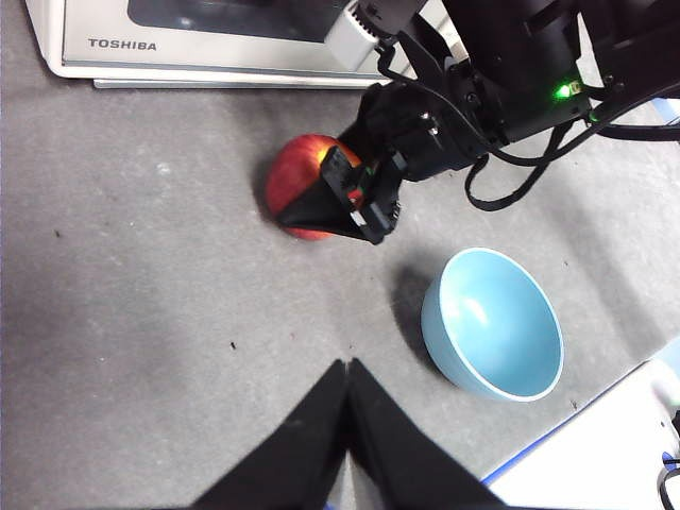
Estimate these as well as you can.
How deep is the apple at (295,167) relative to the fingertips, in the gripper's pointing direction? 23.2 cm more.
Quick one: in the hand's frame, is the apple at (295,167) up or down from the tool line, and how far? Target offset 1.1 cm up.
How close are the fingertips to the bowl at (492,335), distance-wise? That's about 32.7 cm.
The apple at (295,167), relative to the gripper: left side or right side? Left, I think.
